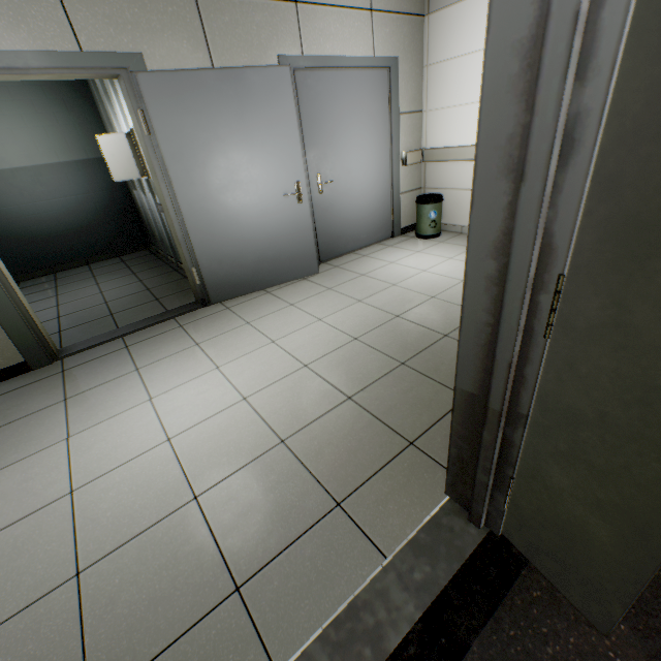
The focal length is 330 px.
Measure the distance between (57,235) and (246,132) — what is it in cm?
451

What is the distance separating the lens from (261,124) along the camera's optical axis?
3127mm

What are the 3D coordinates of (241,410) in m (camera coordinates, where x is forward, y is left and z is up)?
(2.13, 0.57, -0.52)

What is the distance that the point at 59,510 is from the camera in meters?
1.65

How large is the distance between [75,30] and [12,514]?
3.18m

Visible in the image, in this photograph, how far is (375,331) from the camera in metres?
2.78

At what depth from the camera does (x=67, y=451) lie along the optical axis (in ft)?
6.54

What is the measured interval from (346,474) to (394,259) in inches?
124

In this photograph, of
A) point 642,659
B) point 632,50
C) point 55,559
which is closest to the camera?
point 632,50

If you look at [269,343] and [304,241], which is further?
[304,241]

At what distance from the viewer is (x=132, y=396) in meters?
2.39

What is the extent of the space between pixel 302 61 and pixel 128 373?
3458 millimetres

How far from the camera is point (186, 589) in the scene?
1.28 metres

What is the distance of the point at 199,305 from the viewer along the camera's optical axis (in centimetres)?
363

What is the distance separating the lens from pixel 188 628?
1176 millimetres

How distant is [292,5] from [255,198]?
185 cm

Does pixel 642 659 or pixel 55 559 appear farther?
pixel 55 559

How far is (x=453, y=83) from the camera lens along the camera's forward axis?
4164mm

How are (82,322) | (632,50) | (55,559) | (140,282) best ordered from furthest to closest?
1. (140,282)
2. (82,322)
3. (55,559)
4. (632,50)

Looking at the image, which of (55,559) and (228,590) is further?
(55,559)

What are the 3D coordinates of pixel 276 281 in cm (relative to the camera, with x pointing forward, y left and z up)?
(383, 63, 57)

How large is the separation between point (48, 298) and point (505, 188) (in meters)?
5.68

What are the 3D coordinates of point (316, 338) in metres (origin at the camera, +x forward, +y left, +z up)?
(2.79, 0.12, -0.07)
